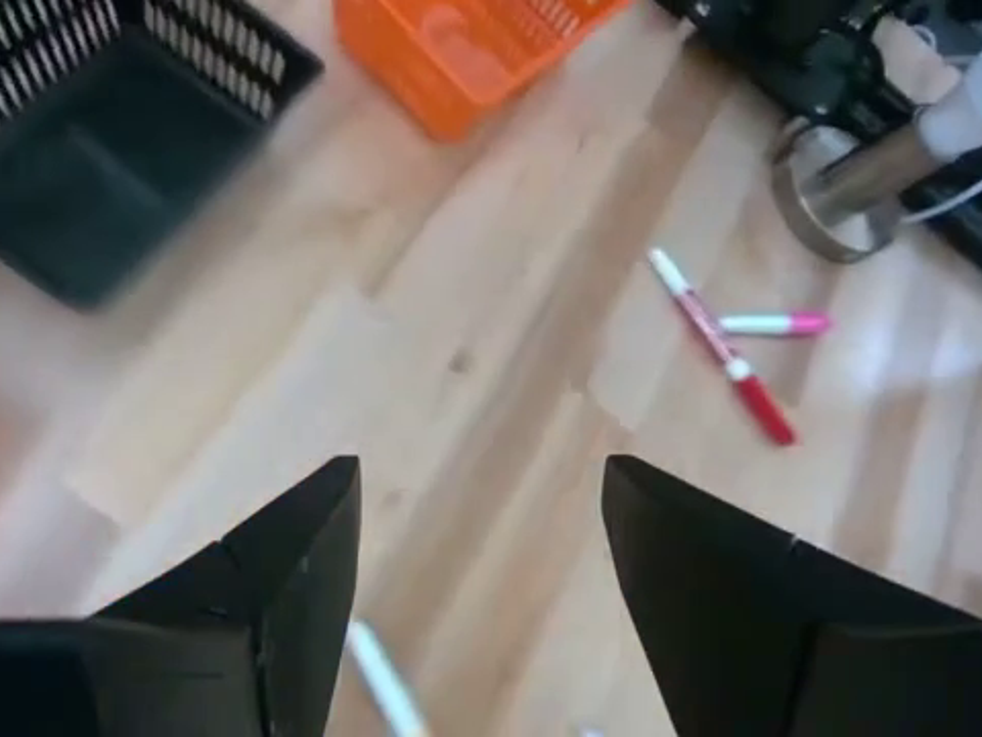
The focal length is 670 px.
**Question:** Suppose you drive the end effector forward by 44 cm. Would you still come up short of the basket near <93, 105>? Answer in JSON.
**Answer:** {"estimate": false}

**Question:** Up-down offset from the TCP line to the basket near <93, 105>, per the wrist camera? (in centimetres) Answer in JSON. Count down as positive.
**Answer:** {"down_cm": -6.9}

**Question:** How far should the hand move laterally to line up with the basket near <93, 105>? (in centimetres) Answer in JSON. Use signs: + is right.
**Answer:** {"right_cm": -16.8}

